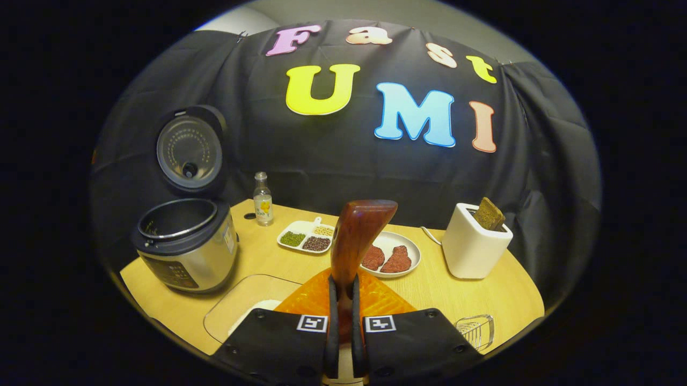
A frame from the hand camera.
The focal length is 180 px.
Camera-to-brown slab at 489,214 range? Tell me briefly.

0.315 metres from the camera.

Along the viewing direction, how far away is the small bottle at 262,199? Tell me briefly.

The camera is 0.519 metres from the small bottle at 262,199.

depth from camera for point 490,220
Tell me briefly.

I'd say 0.304 metres.

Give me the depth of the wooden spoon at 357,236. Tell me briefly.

Around 0.092 metres.

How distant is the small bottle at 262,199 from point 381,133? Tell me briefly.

Close to 0.565 metres.

